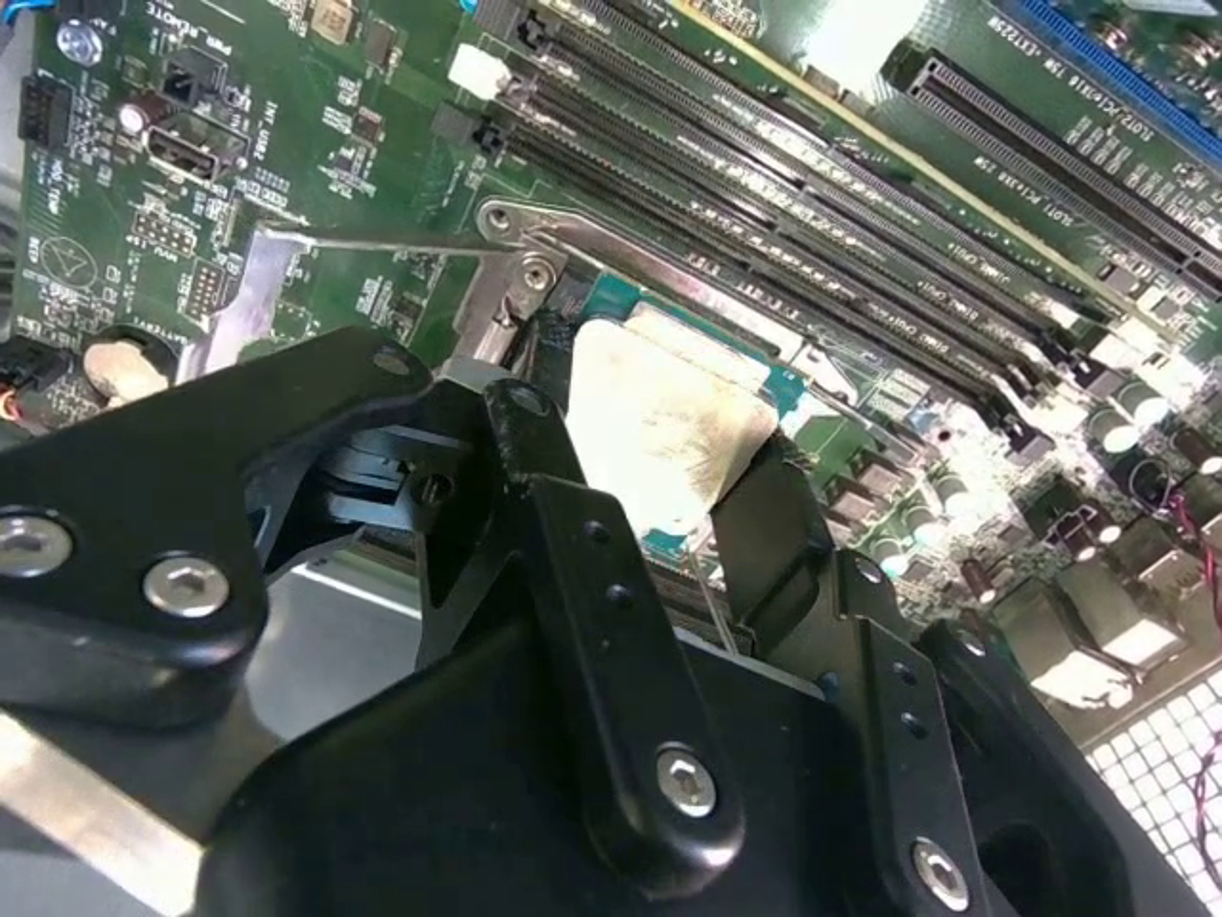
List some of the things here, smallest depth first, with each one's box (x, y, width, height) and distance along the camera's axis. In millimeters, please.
green computer motherboard: [11, 0, 1211, 617], 167 mm
white metal mesh: [1088, 671, 134, 246], 199 mm

